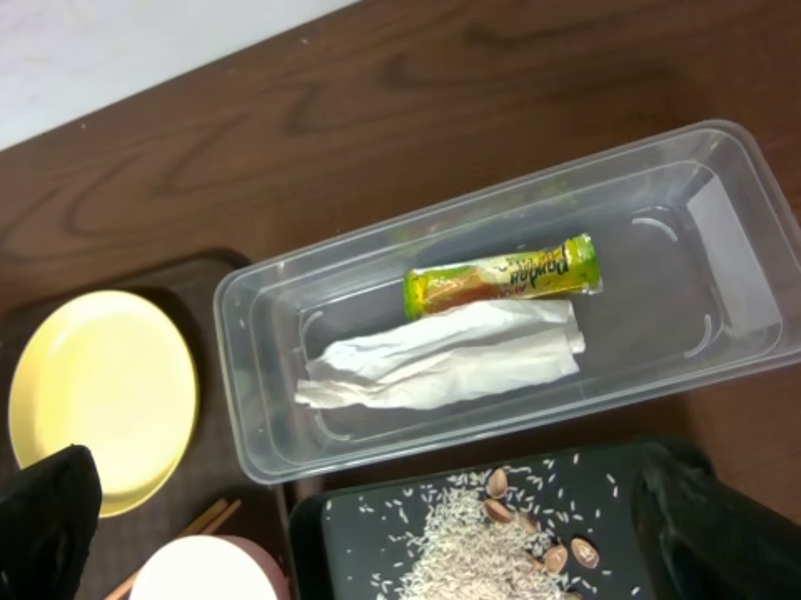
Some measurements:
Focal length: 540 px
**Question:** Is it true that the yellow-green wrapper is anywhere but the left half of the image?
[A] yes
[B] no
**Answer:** A

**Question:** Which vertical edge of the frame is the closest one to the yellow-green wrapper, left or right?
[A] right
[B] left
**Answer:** A

